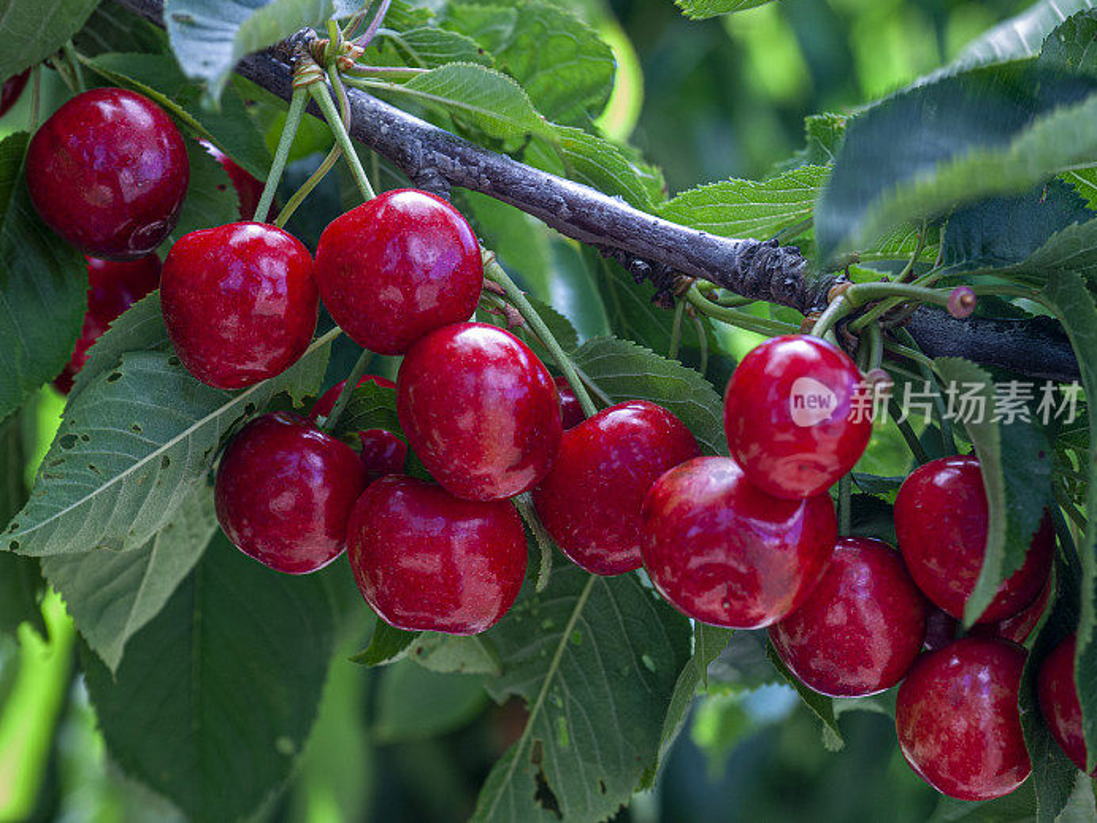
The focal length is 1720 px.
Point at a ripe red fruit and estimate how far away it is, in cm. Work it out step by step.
Position in the image: (733, 544)
Edge pixels: (644, 517), (823, 571)
Span in the image = sqrt((823 - 644)^2 + (571 - 517)^2) = 187 px
True span ≈ 2.3 cm
Distance = focal length * true span / span in the image = 1720 * 2.3 / 187 = 21.2 cm
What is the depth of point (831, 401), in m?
0.199
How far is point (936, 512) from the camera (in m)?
0.214
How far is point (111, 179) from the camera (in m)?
0.252
